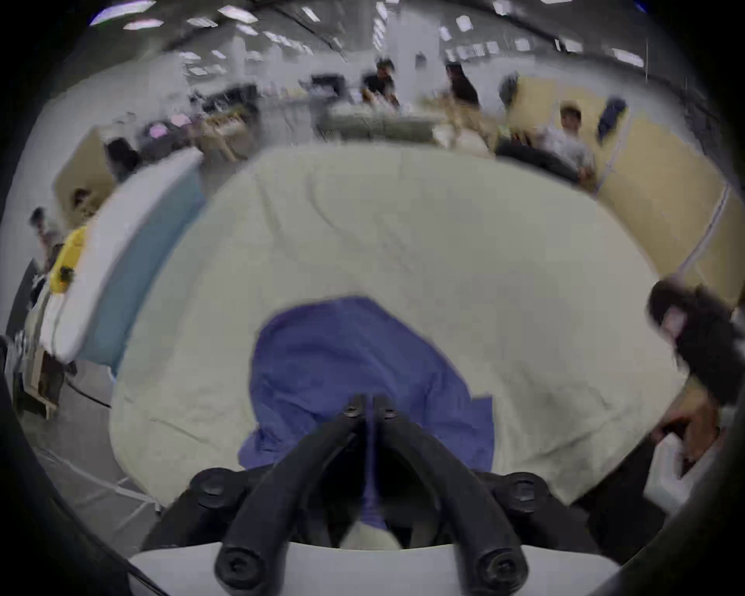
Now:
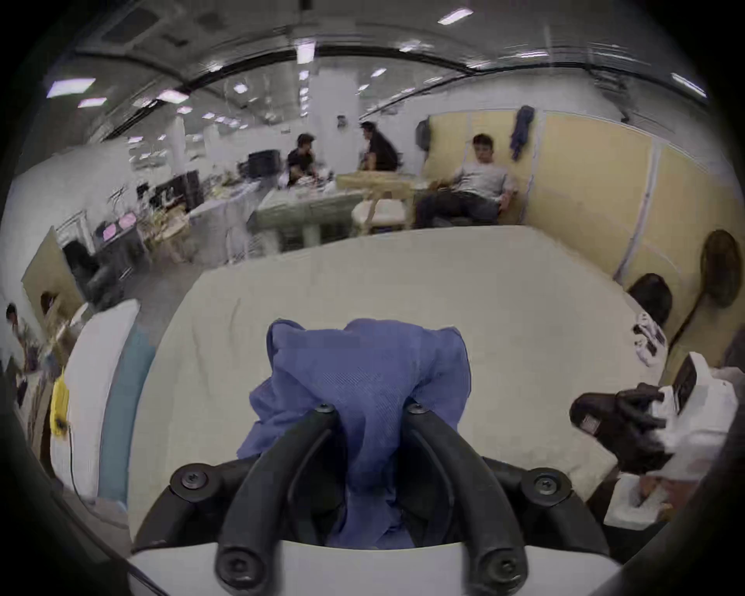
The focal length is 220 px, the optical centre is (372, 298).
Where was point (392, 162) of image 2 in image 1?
[476, 103]
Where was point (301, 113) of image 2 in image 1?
[374, 45]
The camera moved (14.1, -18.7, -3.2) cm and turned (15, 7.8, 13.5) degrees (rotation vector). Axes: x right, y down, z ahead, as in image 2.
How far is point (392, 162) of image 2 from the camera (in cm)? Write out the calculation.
Match in image 1: (476, 103)
Lens distortion: too large to triangulate
Estimated depth ≈ 267.5 cm
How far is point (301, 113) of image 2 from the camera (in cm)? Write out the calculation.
Match in image 1: (374, 45)
Lens distortion: too large to triangulate
Estimated depth ≈ 490.2 cm
